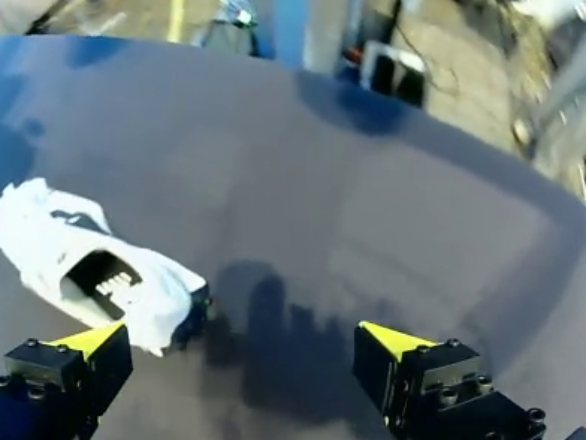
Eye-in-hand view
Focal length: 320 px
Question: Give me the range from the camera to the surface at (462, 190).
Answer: 354 millimetres

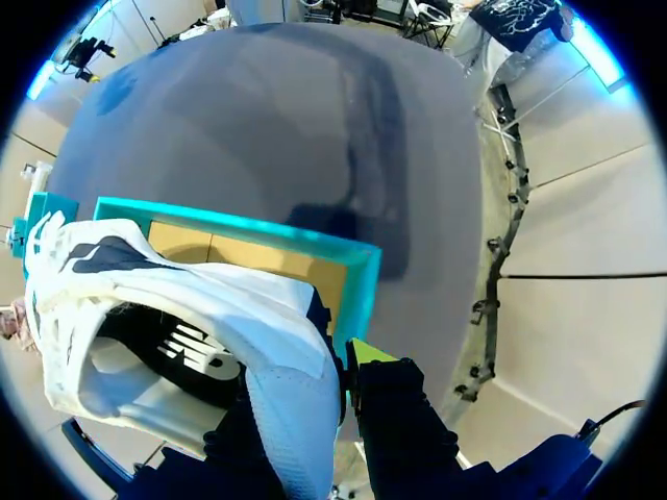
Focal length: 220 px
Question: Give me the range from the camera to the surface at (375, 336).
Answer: 317 millimetres

